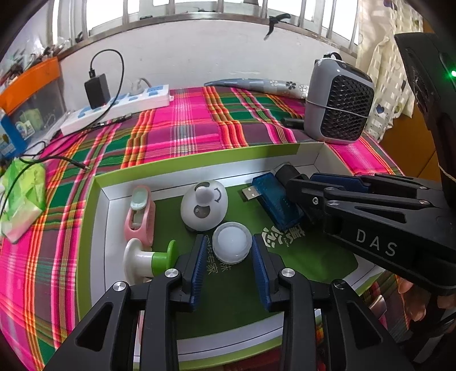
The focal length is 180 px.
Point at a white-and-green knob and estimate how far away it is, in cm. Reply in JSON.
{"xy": [151, 261], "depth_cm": 9.3}
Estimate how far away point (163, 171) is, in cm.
14.2
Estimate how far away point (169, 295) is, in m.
0.07
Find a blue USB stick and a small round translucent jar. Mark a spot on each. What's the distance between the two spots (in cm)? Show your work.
Blue USB stick: at (274, 197), depth ≈ 14.2 cm
Small round translucent jar: at (232, 245), depth ≈ 11.3 cm
Difference in the image plane ≈ 4.7 cm
Depth difference = 14.2 − 11.3 = 2.9 cm
Distance = √(difference in the image plane² + depth difference²) = √(4.7² + 2.9²) = 5.5 cm
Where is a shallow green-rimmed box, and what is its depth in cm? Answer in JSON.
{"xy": [199, 160], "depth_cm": 14.6}
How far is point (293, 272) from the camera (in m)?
0.08
